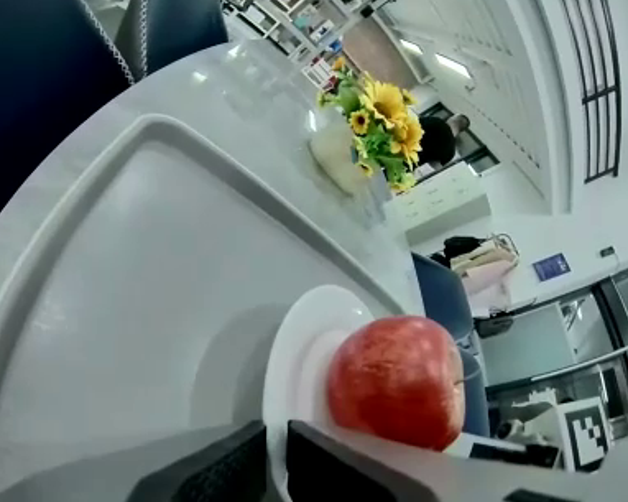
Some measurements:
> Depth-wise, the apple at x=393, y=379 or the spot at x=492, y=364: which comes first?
apple at x=393, y=379
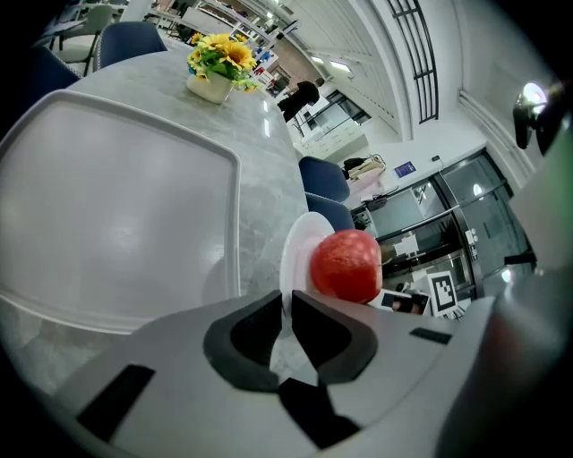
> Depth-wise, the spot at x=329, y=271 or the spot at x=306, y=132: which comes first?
spot at x=329, y=271
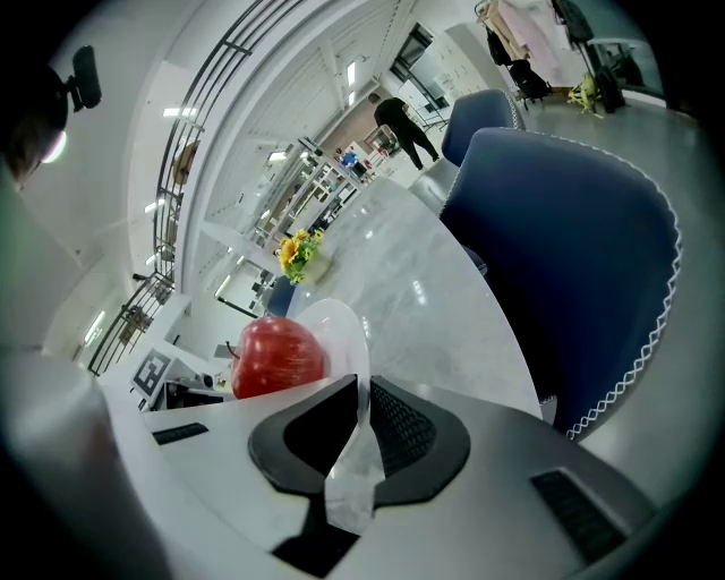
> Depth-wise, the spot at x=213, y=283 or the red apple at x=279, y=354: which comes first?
red apple at x=279, y=354
